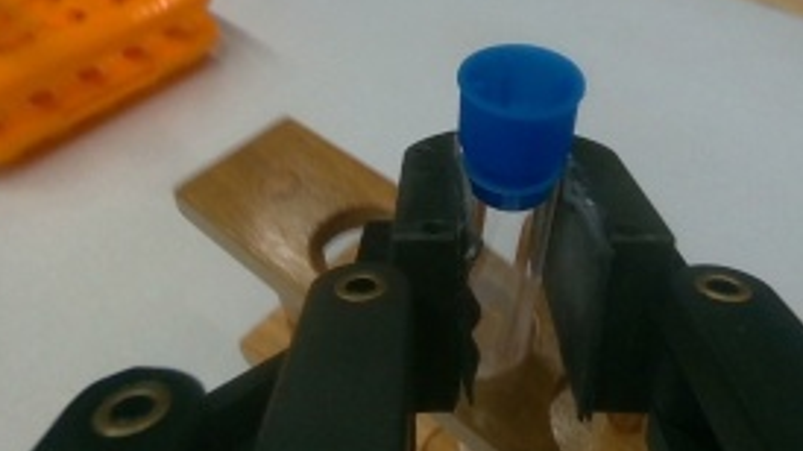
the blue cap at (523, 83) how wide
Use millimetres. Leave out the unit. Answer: 12
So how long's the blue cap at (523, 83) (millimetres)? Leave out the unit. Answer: 19
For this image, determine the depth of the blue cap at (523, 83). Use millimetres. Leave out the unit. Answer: 69
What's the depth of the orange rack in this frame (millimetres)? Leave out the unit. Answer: 274
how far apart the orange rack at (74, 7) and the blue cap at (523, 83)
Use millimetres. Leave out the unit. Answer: 271
